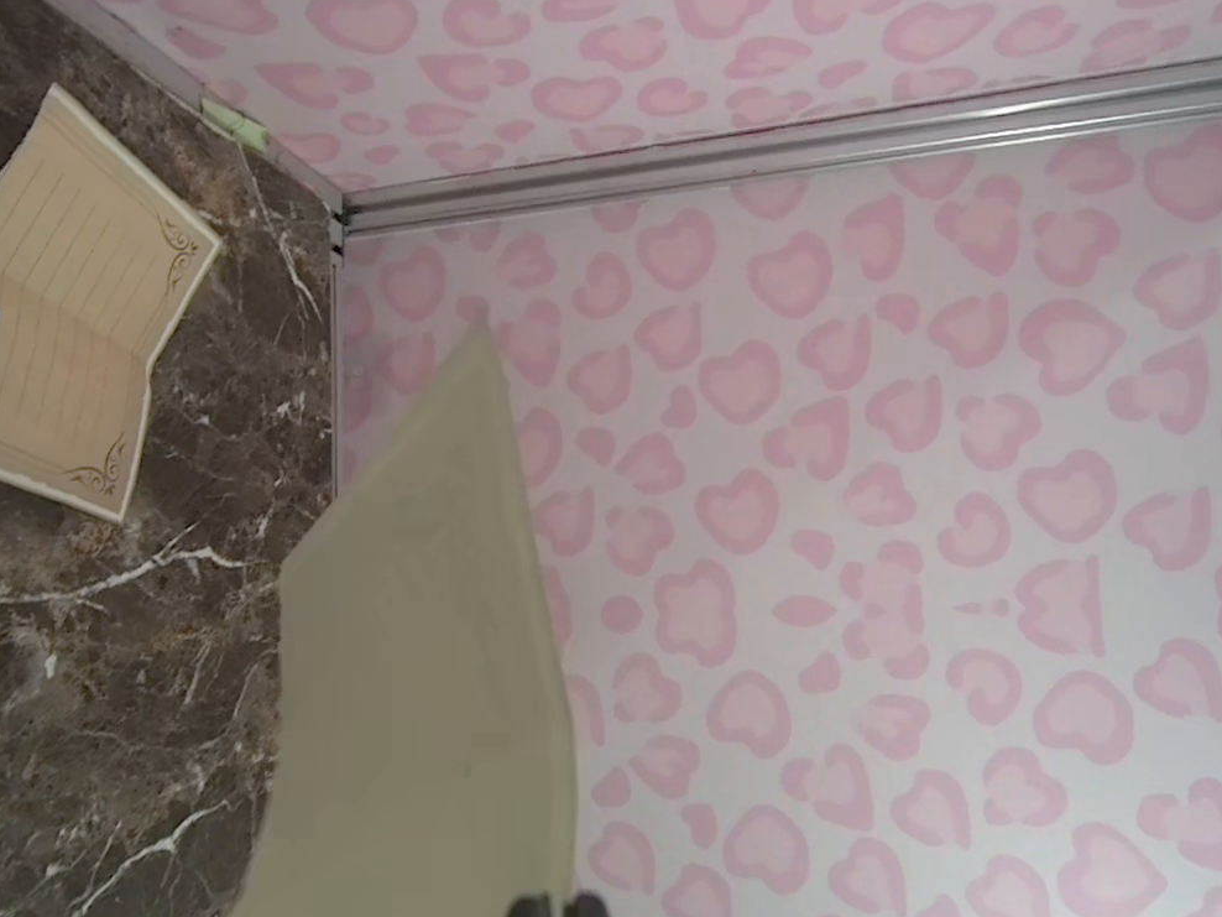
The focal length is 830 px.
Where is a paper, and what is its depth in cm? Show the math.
Location: (99, 253)
Edge pixels: (7, 481), (126, 152)
Size in pixels = sqrt((126 - 7)^2 + (481 - 152)^2) = 350 px
True size: about 18.2 cm
Distance from the camera = focal length * true size / size in pixels = 830 * 18.2 / 350 = 43.2 cm
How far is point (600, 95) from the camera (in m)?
0.651
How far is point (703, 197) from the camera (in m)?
0.749
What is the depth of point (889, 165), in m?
0.706
